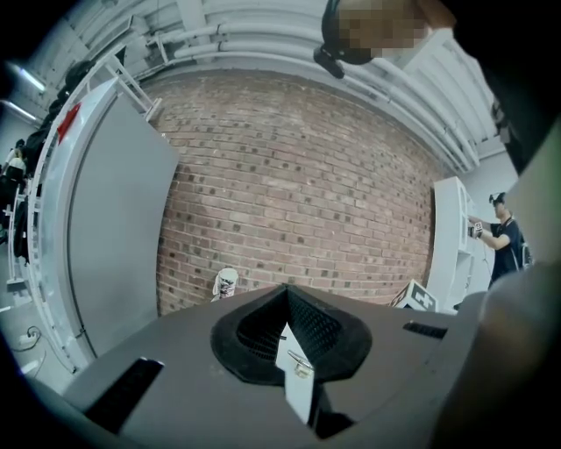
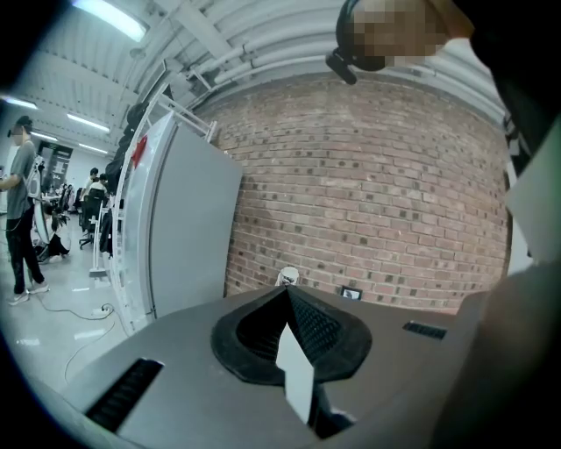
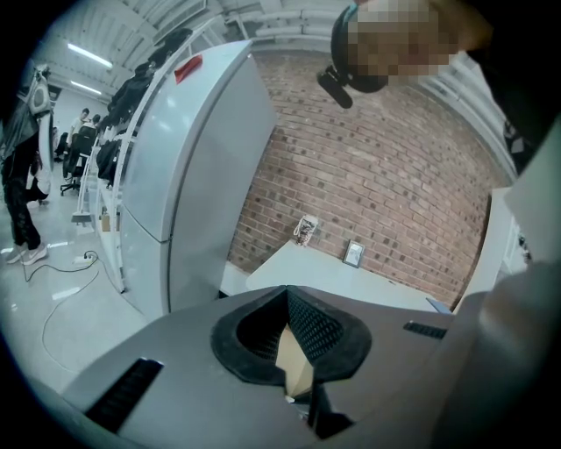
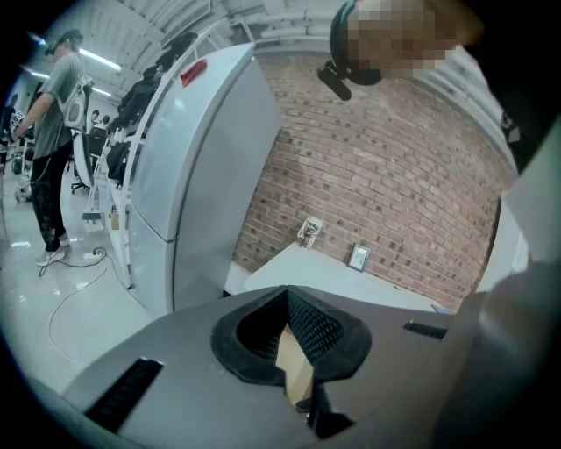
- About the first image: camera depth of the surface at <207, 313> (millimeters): 62
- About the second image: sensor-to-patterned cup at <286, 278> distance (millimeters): 619
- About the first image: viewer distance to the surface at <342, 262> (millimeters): 741
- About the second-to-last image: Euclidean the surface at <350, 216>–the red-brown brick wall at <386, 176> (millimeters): 358
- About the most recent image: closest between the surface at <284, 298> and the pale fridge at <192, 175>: surface at <284, 298>
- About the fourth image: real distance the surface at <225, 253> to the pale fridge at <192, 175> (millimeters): 564
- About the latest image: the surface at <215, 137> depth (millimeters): 409
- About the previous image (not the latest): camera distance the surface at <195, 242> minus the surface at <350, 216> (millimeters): -233
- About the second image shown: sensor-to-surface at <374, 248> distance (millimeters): 591
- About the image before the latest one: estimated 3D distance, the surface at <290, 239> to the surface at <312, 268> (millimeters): 333
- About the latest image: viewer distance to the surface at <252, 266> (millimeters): 959
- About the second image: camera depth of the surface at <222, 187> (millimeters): 686
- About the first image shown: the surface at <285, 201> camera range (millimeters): 718
